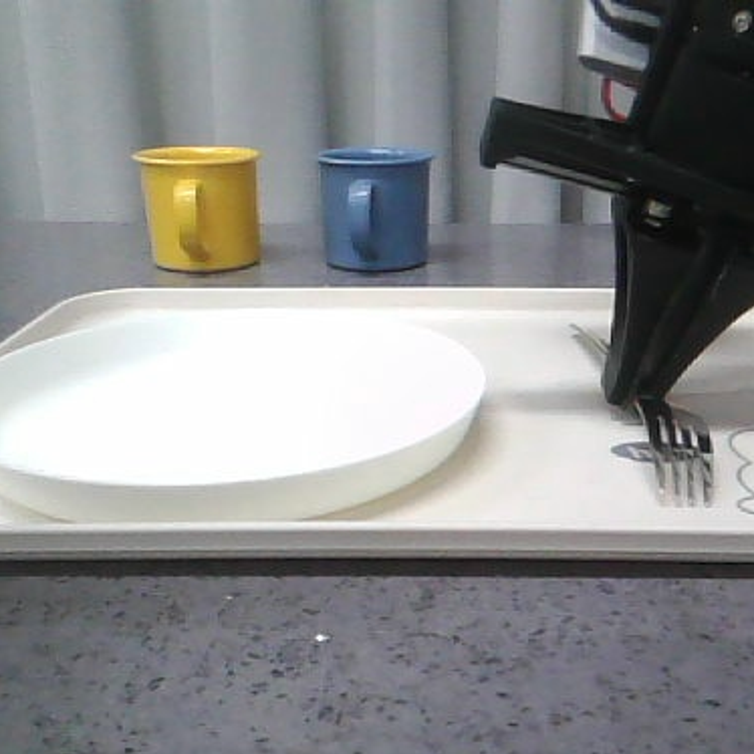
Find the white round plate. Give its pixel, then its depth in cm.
(51, 410), 38.1 cm
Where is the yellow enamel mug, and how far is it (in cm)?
(202, 202), 58.9 cm
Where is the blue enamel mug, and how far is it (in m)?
(375, 200), 0.594 m
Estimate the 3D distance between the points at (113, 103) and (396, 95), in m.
0.21
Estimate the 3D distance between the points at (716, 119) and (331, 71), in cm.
57.0
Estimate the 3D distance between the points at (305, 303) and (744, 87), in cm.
26.5
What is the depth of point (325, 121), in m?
0.80
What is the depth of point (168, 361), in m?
0.42
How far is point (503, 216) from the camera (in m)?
0.77
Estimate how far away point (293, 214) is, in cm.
77.5
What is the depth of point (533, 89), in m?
0.73
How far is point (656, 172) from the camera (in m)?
0.31
